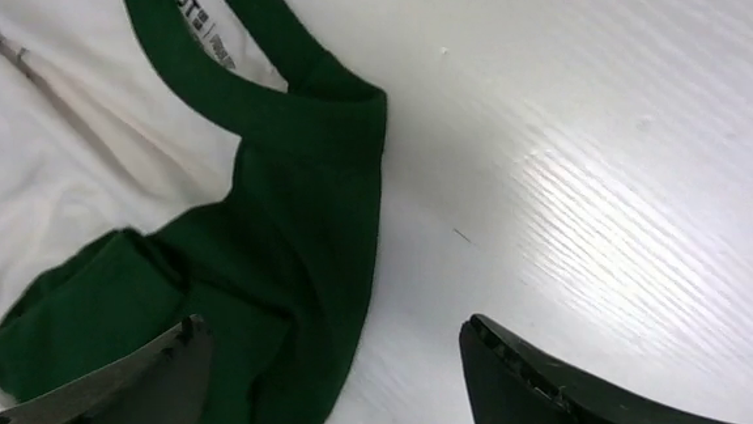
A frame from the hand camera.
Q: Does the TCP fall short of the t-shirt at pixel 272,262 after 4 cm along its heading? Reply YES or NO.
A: YES.
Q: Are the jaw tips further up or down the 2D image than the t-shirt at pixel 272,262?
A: Down.
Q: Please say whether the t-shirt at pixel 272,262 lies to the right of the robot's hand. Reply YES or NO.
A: NO.
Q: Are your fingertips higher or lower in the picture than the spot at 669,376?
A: Higher.
